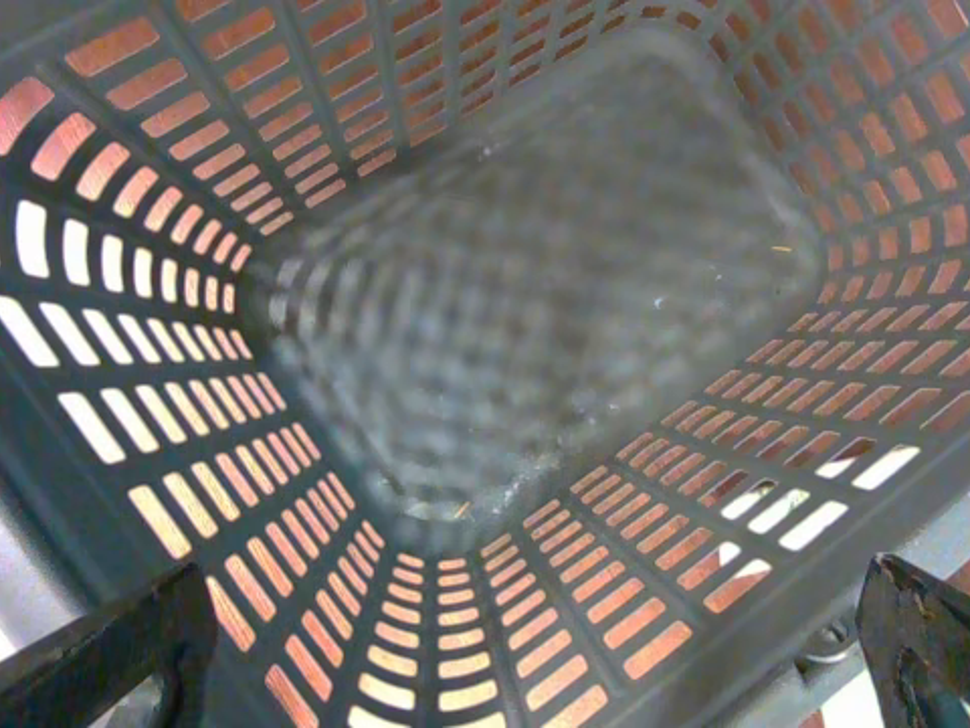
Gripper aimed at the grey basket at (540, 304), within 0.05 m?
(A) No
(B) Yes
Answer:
A
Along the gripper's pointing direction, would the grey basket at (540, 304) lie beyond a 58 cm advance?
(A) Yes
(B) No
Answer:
B
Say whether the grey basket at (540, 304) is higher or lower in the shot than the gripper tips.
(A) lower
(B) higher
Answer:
B
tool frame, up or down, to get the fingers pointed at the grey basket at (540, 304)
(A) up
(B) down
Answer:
B
